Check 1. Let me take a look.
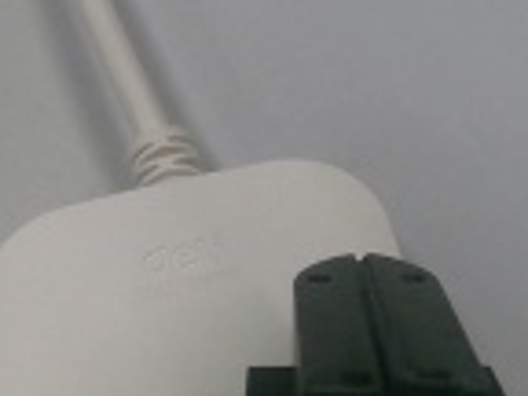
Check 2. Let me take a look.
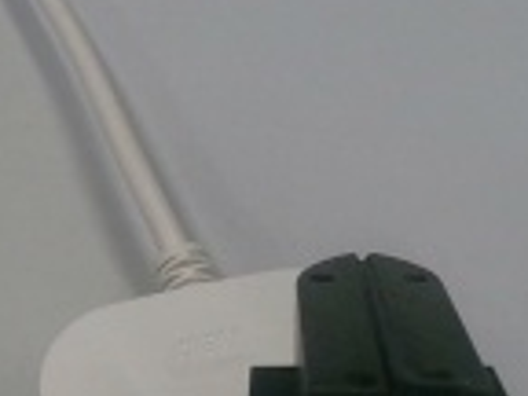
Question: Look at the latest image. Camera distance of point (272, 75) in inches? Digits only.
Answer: 9.8

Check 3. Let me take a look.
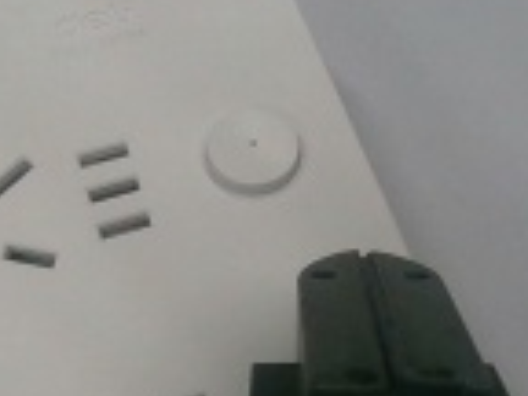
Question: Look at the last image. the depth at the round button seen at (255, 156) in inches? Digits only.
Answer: 4.9

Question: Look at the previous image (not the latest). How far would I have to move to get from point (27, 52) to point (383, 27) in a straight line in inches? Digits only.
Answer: 4.5

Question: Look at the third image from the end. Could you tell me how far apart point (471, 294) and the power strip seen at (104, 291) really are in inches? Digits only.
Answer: 2.9

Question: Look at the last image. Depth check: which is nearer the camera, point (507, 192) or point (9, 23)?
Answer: point (9, 23)

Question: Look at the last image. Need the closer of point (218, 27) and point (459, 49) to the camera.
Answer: point (218, 27)

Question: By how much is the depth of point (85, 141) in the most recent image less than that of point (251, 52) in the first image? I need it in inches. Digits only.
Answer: 2.4

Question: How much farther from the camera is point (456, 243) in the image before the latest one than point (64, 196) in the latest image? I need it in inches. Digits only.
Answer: 3.6

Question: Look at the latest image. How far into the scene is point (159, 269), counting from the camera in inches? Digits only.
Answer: 4.6

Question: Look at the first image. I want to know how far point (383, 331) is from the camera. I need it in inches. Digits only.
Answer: 3.2

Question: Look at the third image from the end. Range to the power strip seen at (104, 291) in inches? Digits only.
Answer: 4.9

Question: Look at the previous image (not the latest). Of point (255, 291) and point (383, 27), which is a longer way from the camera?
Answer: point (383, 27)

